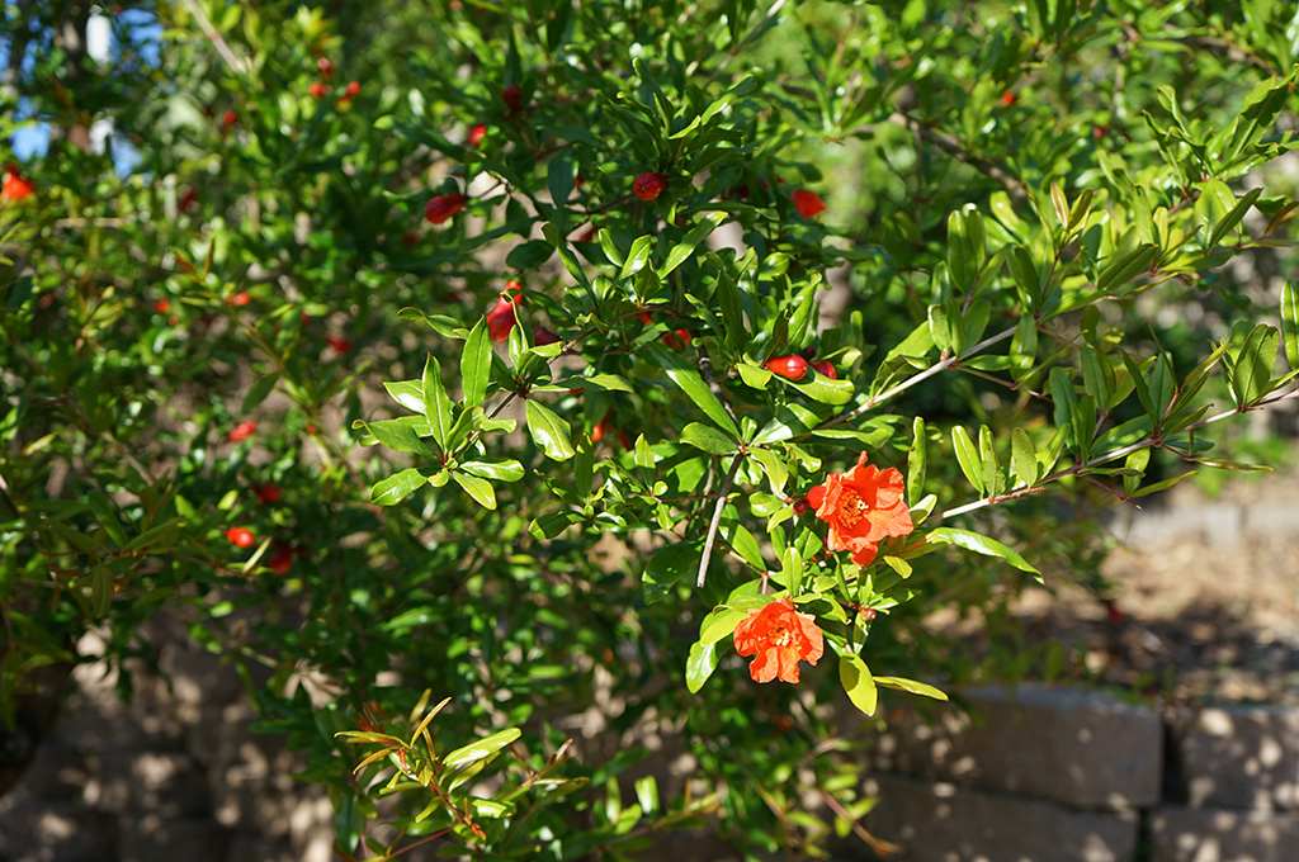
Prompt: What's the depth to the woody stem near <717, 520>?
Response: Roughly 0.658 meters.

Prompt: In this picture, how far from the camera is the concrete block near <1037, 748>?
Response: About 1.255 meters.

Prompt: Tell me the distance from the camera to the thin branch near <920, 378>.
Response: About 0.693 meters.

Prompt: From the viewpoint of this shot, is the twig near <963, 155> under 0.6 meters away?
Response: no

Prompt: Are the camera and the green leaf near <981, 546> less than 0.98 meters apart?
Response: yes

